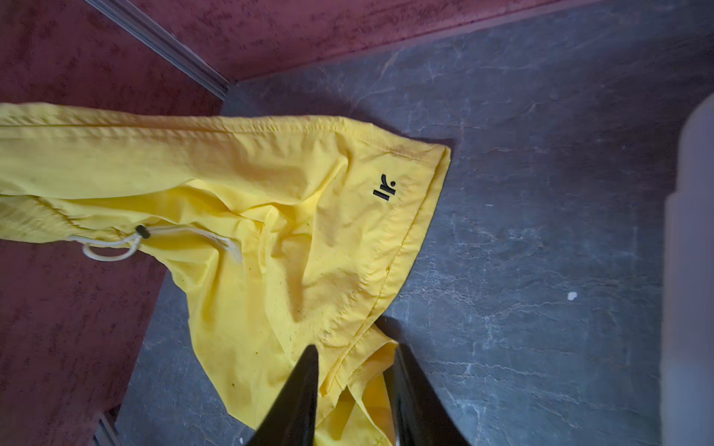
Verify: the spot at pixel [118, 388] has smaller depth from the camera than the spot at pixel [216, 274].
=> no
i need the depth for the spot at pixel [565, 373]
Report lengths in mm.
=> 202
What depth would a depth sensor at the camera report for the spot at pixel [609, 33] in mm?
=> 244
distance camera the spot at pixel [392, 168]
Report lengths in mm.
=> 302
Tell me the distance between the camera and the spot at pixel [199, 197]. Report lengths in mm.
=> 320
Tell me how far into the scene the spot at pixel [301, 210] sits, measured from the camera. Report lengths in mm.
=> 333
